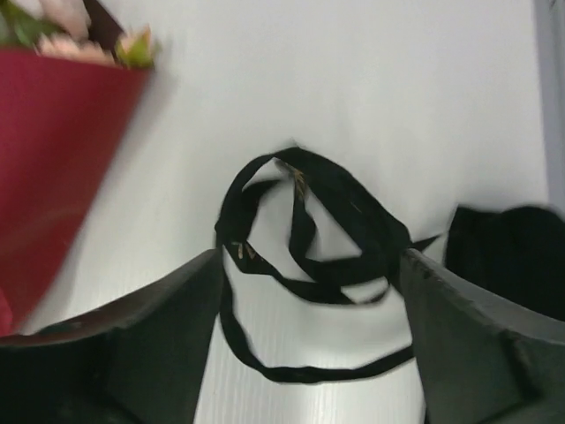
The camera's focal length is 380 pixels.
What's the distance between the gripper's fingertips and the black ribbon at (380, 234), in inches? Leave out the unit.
6.5

